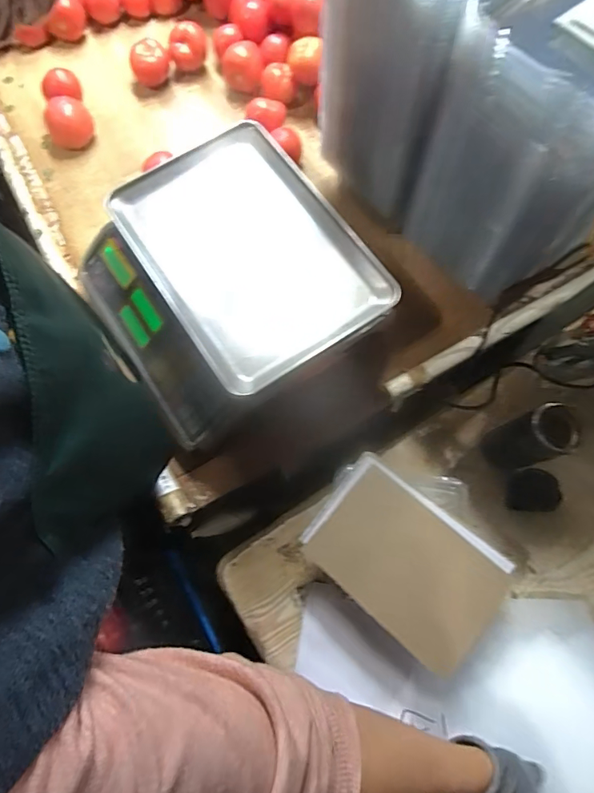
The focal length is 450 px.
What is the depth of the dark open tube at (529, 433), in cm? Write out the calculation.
Opposite edges: (482, 455), (577, 421)
Actual size ≈ 13.4 cm
Apparent size = √((577 − 482)² + (455 − 421)²) = 101 px
Distance = focal length × actual size / apparent size = 450 × 13.4 / 101 = 59.7 cm
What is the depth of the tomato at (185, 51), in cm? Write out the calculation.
Opposite edges: (187, 20), (187, 75)
Actual size ≈ 9.7 cm
Apparent size = 75 − 20 = 55 px
Distance = focal length × actual size / apparent size = 450 × 9.7 / 55 = 79.4 cm
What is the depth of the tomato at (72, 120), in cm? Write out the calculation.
Opposite edges: (66, 96), (66, 151)
Actual size ≈ 9.3 cm
Apparent size = 151 − 96 = 55 px
Distance = focal length × actual size / apparent size = 450 × 9.3 / 55 = 76.1 cm
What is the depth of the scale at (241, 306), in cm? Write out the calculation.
Opposite edges: (121, 347), (325, 199)
Actual size ≈ 33.6 cm
Apparent size = √((325 − 121)² + (347 − 199)²) = 252 px
Distance = focal length × actual size / apparent size = 450 × 33.6 / 252 = 60.0 cm
